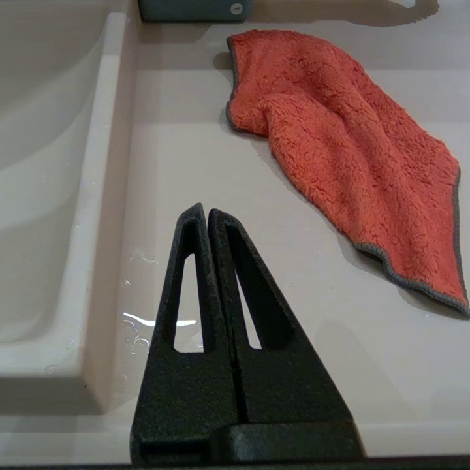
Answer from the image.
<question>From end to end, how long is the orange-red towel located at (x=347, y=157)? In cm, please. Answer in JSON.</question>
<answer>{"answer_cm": 24.8}</answer>
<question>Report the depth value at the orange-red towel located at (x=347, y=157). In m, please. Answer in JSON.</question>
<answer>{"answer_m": 0.301}</answer>
